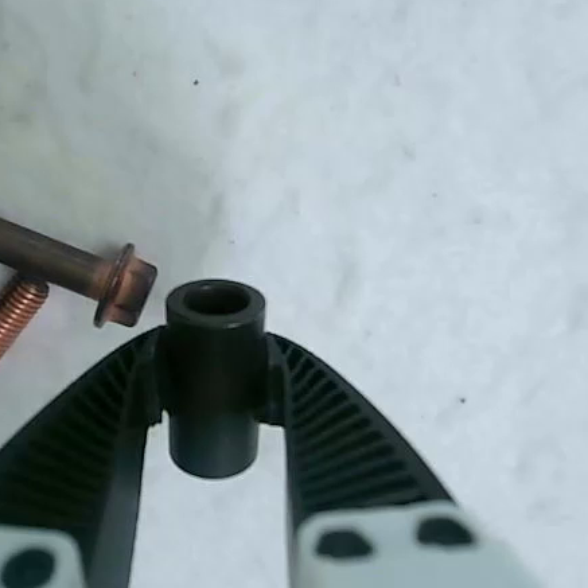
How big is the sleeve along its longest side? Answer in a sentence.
It's 4.1 cm long.
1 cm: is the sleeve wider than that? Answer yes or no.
Yes.
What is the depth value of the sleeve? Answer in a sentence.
I'd say 11.8 cm.
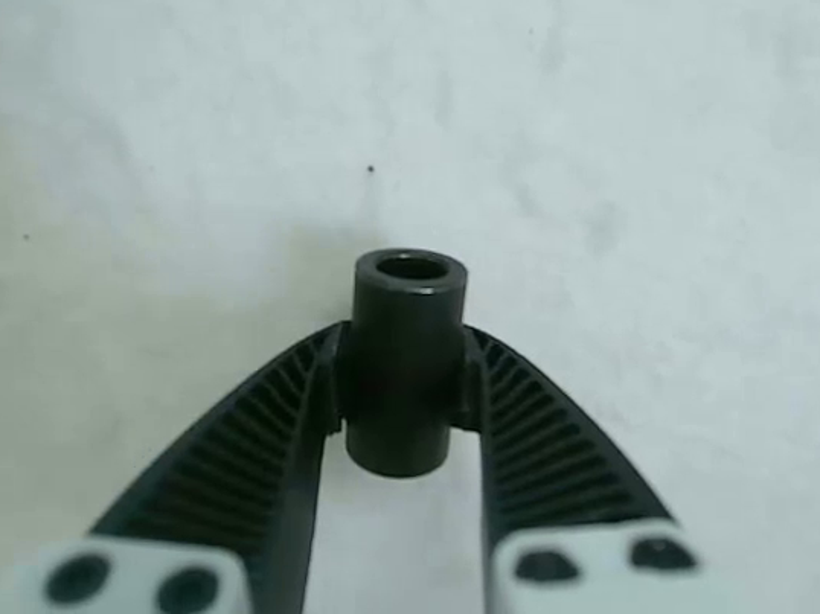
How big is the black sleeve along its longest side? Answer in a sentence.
It's 4.0 cm long.
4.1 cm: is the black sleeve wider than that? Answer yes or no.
No.
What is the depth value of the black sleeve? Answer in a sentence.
I'd say 10.9 cm.
